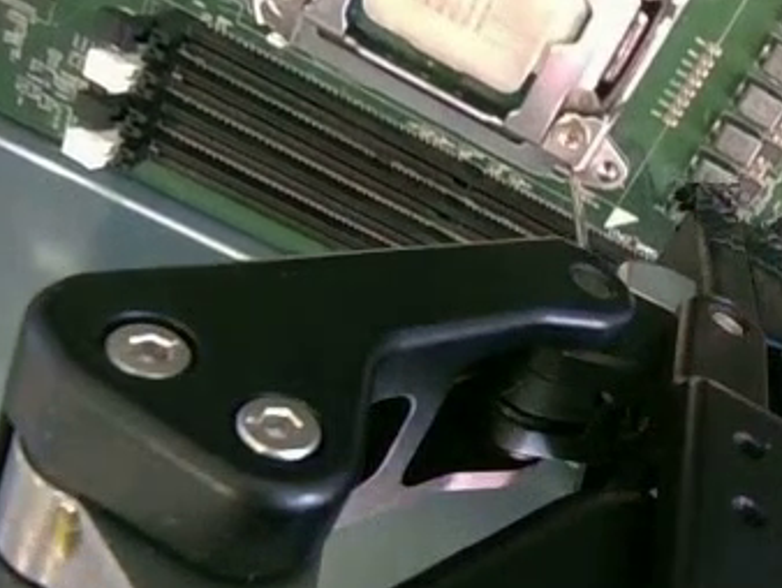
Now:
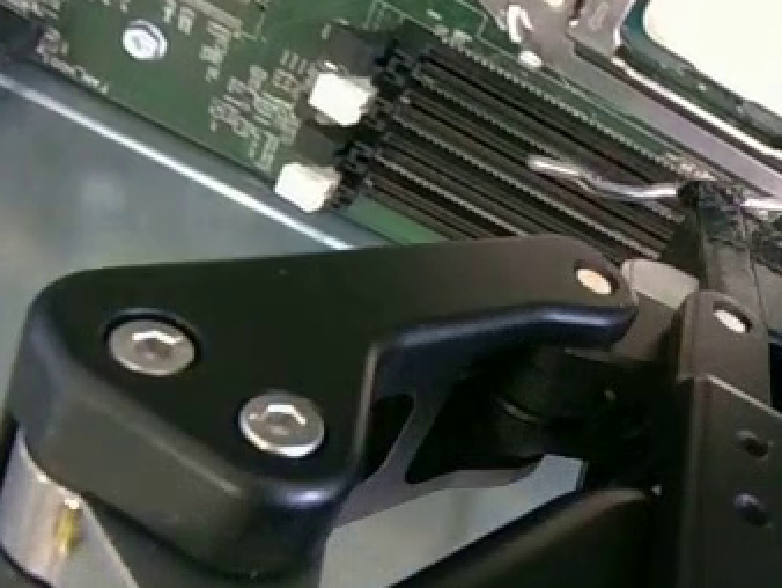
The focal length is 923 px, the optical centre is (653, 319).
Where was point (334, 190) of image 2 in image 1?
[116, 152]
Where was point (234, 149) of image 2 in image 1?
[40, 121]
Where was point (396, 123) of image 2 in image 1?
[173, 96]
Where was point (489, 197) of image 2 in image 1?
[258, 160]
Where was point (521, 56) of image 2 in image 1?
[269, 37]
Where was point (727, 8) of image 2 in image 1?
out of view
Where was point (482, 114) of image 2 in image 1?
[247, 88]
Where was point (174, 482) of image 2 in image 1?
on the gripper
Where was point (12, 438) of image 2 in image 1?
on the gripper
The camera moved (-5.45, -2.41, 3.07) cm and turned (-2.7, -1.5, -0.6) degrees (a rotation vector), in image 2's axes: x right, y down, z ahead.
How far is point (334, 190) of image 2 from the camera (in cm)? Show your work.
In image 1: (116, 152)
Lens distortion: small
With the camera's turn undone = (116, 152) rotated by (2.7, 1.5, 0.6) degrees = (145, 104)
Parallax in x = 145 - 334 = -189 px
Pixels from centre = 145 - 653 = -508 px
Depth = (focal length * move right - pixels from centre * move ahead) / parallax = (923 * (-5.45) - (-508) * 3.07) / (-189) = (-5030.35 - (-1559.56)) / (-189) = -3470.79 / (-189) = 18.4 cm
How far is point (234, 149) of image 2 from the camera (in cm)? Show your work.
In image 1: (40, 121)
Lens distortion: too large to triangulate
Depth: about 18.9 cm
